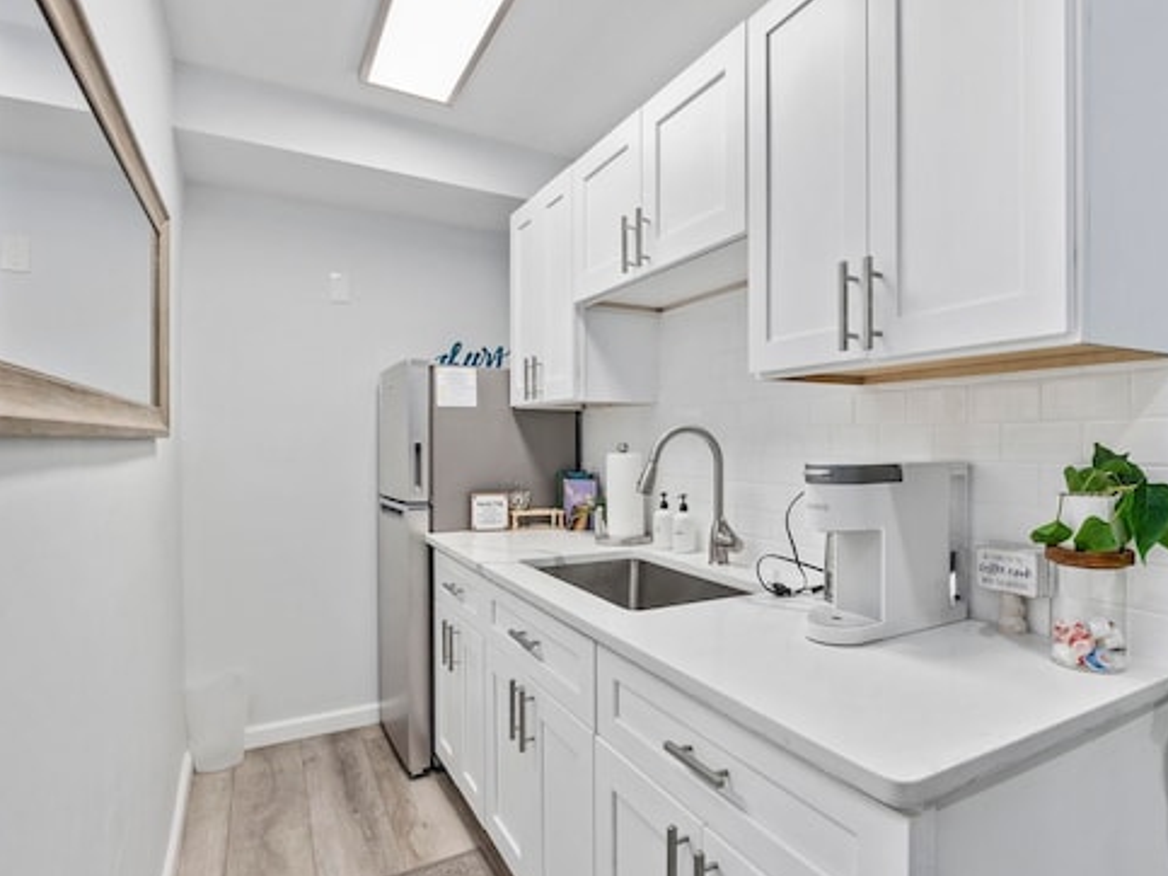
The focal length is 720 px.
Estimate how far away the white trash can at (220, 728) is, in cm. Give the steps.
Opposite edges: (215, 673), (221, 770)
Actual size ≈ 37.4 cm
Size in the image = √((221 − 215)² + (770 − 673)²) = 97 px
Distance from the camera = focal length × actual size ÷ size in the image = 720 × 37.4 ÷ 97 = 277.6 cm
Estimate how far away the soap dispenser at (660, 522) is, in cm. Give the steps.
Opposite edges: (662, 491), (661, 547)
Actual size ≈ 19.3 cm
Size in the image = √((662 − 661)² + (547 − 491)²) = 56 px
Distance from the camera = focal length × actual size ÷ size in the image = 720 × 19.3 ÷ 56 = 248.1 cm
